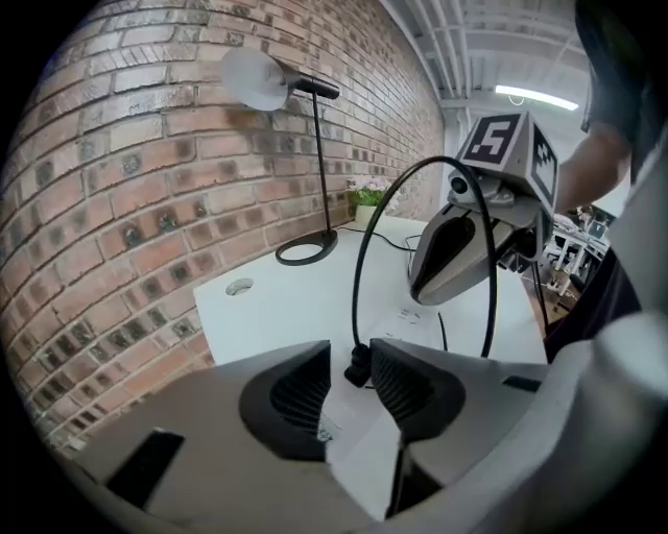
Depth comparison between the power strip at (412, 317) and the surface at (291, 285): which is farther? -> the surface at (291, 285)
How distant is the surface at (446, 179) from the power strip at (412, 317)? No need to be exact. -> 3.75 m
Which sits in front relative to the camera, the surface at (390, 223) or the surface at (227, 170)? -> the surface at (227, 170)
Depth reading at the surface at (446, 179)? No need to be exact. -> 2.80 m
